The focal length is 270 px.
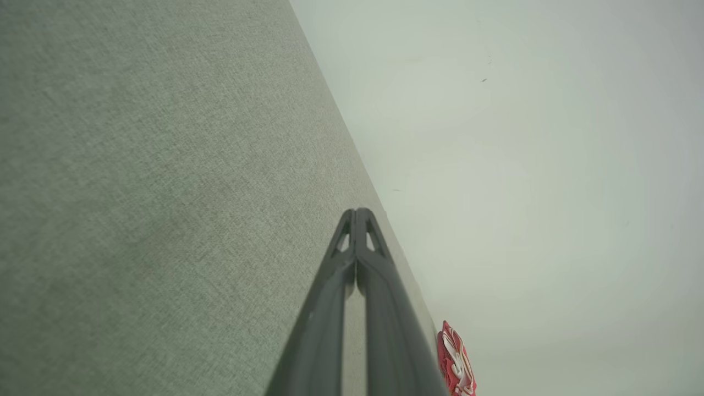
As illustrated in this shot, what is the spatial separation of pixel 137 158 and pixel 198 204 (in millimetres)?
40

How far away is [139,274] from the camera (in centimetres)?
12.6

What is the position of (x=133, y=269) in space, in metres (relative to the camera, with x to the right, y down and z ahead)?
(-0.104, 0.028, 0.124)

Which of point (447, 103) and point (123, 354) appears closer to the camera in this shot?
point (123, 354)

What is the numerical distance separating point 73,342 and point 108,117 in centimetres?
10.4

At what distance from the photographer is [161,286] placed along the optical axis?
5.23 inches

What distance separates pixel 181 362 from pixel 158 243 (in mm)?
62

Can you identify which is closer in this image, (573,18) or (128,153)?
(128,153)

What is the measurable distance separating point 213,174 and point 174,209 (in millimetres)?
38

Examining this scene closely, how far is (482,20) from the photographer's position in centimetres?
43.2

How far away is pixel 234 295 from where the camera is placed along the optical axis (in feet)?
0.558

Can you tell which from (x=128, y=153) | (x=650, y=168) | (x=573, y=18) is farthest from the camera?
(x=650, y=168)

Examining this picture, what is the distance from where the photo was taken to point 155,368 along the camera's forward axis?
12.2cm

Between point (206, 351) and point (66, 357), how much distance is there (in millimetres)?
61

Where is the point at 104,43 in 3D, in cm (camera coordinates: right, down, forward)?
(-13.2, -8.9, 13.4)

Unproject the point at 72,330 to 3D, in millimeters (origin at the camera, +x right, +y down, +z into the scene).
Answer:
(-110, 47, 99)

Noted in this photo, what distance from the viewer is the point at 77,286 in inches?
4.09

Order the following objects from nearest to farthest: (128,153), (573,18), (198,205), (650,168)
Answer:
1. (128,153)
2. (198,205)
3. (573,18)
4. (650,168)

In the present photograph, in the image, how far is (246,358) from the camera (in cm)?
16.6

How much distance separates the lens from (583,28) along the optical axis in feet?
1.349

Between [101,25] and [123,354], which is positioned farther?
[101,25]

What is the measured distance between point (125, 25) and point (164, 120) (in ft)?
0.192

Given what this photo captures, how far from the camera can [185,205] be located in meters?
0.156
